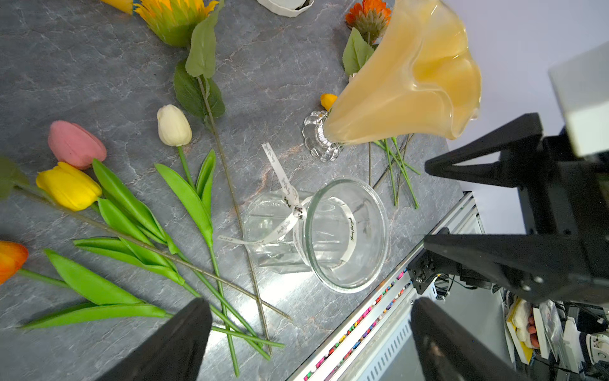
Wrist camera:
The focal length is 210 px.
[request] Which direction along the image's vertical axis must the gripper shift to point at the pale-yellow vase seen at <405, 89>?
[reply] Up.
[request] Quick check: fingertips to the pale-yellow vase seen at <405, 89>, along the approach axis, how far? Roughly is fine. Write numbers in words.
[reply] One hundred fifty-three millimetres.
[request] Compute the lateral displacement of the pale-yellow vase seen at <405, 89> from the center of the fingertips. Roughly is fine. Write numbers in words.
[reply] Right by ninety-one millimetres.
